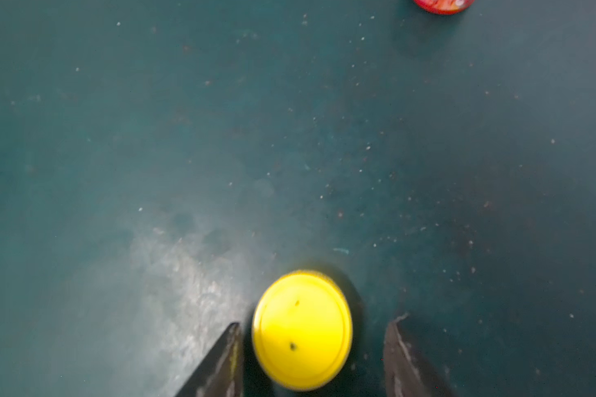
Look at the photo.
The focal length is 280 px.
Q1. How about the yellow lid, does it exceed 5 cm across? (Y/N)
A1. N

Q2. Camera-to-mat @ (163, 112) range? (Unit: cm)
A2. about 12.3 cm

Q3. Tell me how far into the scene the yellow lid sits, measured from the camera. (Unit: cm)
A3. about 9.1 cm

